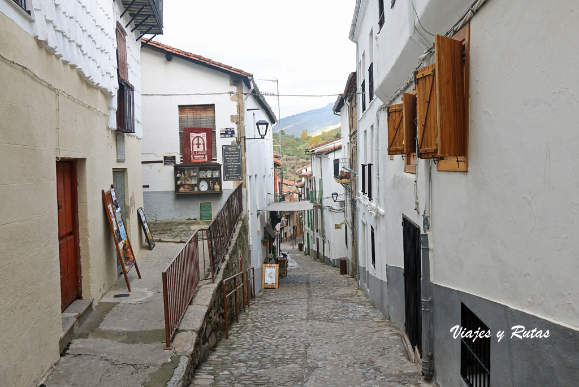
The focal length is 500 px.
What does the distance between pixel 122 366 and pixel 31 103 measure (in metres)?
2.81

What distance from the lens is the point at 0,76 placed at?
414 cm

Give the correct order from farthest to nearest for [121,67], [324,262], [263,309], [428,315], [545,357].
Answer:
[324,262] > [263,309] > [121,67] > [428,315] > [545,357]

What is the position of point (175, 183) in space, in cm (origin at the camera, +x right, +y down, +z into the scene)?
(-346, -31, 1499)

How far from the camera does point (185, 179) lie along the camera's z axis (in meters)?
14.9

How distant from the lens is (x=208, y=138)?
48.8 ft

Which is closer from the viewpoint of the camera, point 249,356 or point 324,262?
point 249,356

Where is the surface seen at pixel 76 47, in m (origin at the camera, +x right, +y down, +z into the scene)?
(-2.76, -1.89, 6.43)

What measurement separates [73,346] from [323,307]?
6.98 metres

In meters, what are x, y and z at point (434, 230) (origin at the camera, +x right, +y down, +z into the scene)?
(1.62, 0.42, 5.56)

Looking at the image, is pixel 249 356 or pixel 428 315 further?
pixel 249 356

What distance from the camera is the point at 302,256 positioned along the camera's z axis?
129ft

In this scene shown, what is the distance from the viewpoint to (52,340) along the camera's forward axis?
505cm

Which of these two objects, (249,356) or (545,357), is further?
(249,356)

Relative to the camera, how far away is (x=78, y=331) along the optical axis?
612cm

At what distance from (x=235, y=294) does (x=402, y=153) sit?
14.1 ft

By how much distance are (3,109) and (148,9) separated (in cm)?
729

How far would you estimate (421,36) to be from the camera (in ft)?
18.2

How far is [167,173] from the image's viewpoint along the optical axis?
15070 millimetres

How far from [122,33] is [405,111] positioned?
653 centimetres

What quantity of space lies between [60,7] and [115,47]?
329 centimetres

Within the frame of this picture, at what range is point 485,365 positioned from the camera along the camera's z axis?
13.1 ft

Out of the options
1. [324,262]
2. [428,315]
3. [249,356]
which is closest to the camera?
[428,315]
